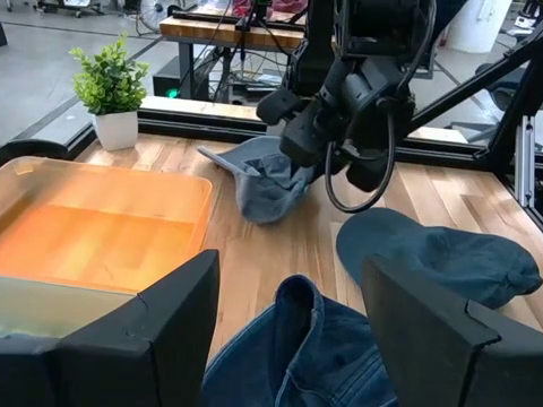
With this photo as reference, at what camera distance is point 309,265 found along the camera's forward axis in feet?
1.455

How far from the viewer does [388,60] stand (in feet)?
1.179

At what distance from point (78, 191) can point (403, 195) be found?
0.483m

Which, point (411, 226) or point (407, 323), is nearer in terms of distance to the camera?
point (407, 323)

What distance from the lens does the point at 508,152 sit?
0.653 metres

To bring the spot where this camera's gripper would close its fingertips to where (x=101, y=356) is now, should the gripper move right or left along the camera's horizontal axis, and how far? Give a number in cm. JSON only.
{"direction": "left", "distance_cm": 2.7}

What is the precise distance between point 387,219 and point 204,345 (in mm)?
422

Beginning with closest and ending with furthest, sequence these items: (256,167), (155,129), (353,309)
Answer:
(353,309) < (256,167) < (155,129)

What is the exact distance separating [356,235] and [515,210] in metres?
0.309

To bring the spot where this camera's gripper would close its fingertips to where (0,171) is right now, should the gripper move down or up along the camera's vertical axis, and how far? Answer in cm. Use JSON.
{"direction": "up", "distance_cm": 5.9}

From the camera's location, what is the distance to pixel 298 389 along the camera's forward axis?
0.983ft

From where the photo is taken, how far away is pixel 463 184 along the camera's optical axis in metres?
0.641

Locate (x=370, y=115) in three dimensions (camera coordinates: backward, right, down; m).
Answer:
(-0.346, 0.093, -0.082)

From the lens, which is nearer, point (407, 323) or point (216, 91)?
point (407, 323)

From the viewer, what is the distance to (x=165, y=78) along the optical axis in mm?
1903

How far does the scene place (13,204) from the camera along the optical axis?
0.452m

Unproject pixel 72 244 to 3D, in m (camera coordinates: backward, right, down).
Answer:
(-0.432, -0.238, 0.050)

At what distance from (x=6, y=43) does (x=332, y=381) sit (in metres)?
5.171

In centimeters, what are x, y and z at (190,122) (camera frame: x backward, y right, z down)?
(-71.3, -15.8, -15.7)

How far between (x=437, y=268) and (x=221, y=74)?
2.493 metres

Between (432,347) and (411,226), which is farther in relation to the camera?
(411,226)

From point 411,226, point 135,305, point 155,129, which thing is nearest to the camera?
point 135,305

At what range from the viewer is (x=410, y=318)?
0.262ft

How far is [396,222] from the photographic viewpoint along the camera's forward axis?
46.6cm

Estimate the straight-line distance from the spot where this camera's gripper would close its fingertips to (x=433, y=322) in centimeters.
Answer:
4.5

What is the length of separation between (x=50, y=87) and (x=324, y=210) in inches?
133.68

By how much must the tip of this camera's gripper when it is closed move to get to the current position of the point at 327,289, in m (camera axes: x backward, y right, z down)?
(-0.305, 0.055, 0.078)
